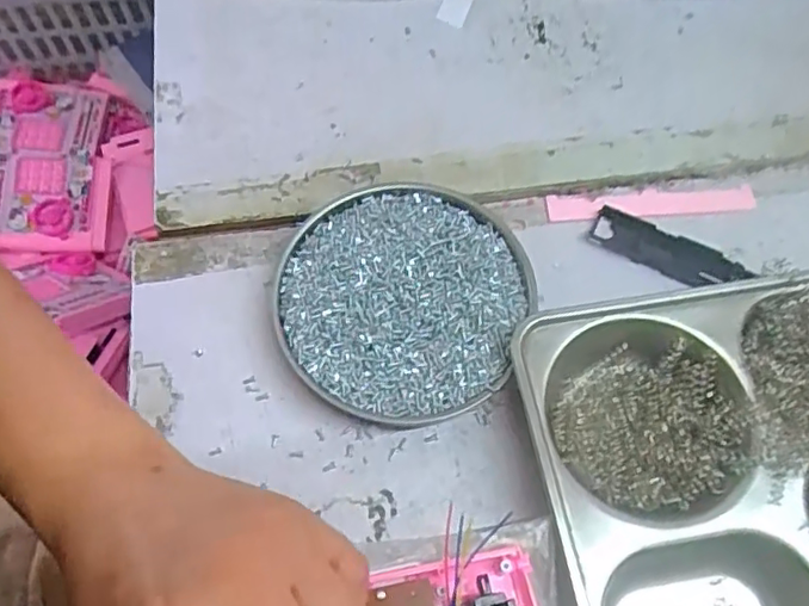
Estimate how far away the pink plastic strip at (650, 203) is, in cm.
41.0
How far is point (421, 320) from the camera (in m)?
0.36
